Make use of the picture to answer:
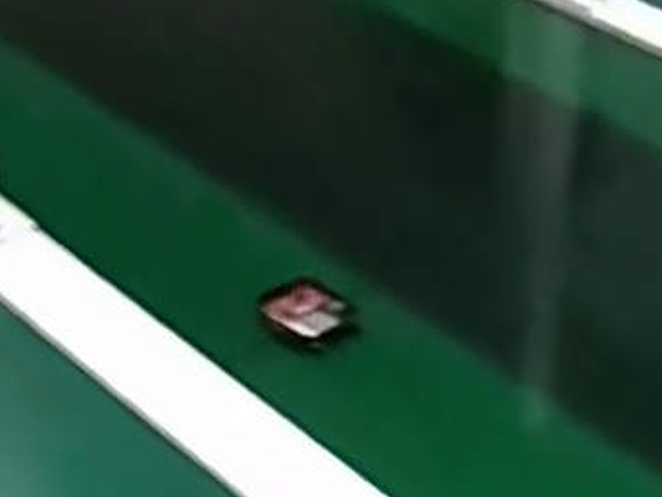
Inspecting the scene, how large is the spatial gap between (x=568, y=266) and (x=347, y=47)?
23.5 centimetres

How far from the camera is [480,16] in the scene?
109.8 centimetres

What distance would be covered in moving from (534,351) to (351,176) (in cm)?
19.7

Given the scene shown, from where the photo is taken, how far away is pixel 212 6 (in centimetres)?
112.9

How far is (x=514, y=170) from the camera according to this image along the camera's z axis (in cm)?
114.5

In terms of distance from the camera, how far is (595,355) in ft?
3.833

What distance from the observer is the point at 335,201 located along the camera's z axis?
1.182m

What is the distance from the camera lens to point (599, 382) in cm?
116.7

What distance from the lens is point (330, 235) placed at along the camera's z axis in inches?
46.84

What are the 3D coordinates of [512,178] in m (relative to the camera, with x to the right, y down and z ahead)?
(0.139, -0.054, 1.148)

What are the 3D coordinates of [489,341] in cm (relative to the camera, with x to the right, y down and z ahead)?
(12.6, 7.4, 119.1)

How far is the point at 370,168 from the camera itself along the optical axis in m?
1.167

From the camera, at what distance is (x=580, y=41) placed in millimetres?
1097

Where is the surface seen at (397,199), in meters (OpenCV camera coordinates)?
(0.053, -0.038, 1.179)
